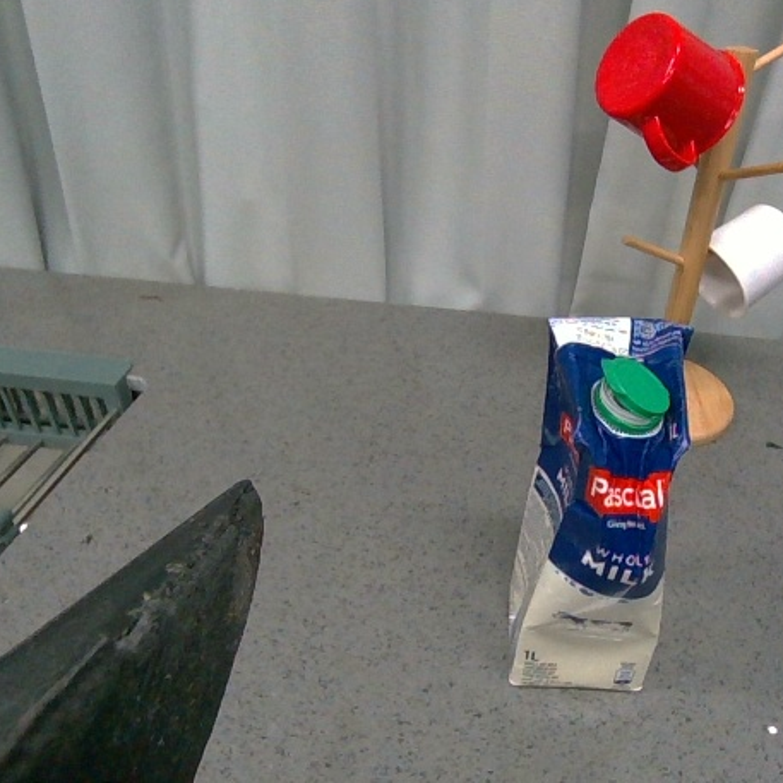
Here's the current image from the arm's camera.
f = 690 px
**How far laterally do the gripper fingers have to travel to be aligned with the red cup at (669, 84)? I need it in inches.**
Should be 4.1 in to the right.

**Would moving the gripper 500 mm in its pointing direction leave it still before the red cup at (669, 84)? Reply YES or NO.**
NO.

